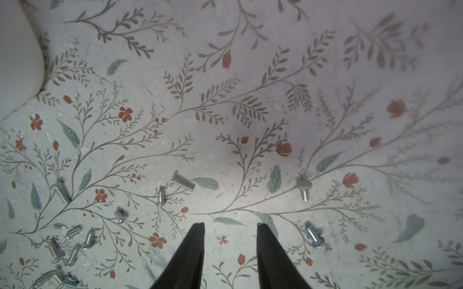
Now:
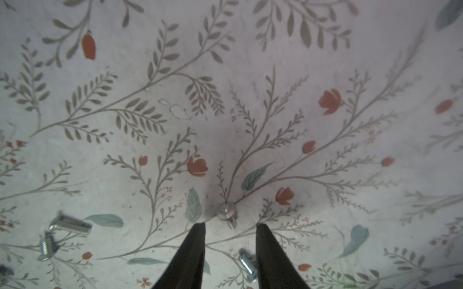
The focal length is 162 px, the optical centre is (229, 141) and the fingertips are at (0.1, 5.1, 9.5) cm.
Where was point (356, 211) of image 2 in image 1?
[412, 201]
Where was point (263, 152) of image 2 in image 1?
[338, 143]
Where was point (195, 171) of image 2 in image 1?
[281, 151]
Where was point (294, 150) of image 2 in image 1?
[363, 143]
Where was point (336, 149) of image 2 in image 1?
[398, 145]
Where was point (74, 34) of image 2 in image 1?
[219, 52]
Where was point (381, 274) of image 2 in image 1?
[434, 266]
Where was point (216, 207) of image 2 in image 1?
[293, 182]
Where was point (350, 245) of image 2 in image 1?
[406, 232]
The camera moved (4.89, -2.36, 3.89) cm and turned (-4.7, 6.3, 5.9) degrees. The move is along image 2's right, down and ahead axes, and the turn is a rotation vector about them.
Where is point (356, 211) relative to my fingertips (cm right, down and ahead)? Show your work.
Match in image 1: (412, 201)
Lens distortion: small
Corrected for the turn = (412, 201) rotated by (4.7, -6.3, -5.9) degrees = (376, 165)
Parallax in y = 165 - 211 = -46 px
Pixels from centre = 165 - 141 = 24 px
Depth = (focal length * move down - pixels from centre * move ahead) / parallax = (162 * (-2.36) - 24 * 3.89) / (-46) = (-382.32 - 93.36) / (-46) = -475.68 / (-46) = 10.3 cm
Right of the camera: about 8.1 cm
Down from the camera: about 4.2 cm
From the fingertips = (right, down, depth) - fingertips = (8.1, 4.2, 10.3) - (0.1, 5.1, 9.5) = (8.0, -0.9, 0.8) cm
Is that point where the fingertips would close? no
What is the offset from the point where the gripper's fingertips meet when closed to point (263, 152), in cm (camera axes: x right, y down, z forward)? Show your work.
Match in image 1: (338, 143)
Lens distortion: small
Corrected for the turn = (338, 143) rotated by (4.7, -6.3, -5.9) degrees = (313, 120)
Parallax in x = 313 - 263 = 50 px
Pixels from centre = 313 - 229 = 84 px
Depth = (focal length * move right - pixels from centre * move ahead) / parallax = (162 * 4.89 - 84 * 3.89) / 50 = (792.18 - 326.76) / 50 = 465.42 / 50 = 9.3 cm
Right of the camera = (x - centre x) * depth / focal length = (263 - 229) * 9.3 / 162 = 2.0 cm
Down from the camera = (y - centre y) * depth / focal length = (152 - 141) * 9.3 / 162 = 0.6 cm
From the fingertips = (right, down, depth) - fingertips = (2.0, 0.6, 9.3) - (0.1, 5.1, 9.5) = (1.9, -4.5, -0.2) cm
Is that point where the fingertips would close? no
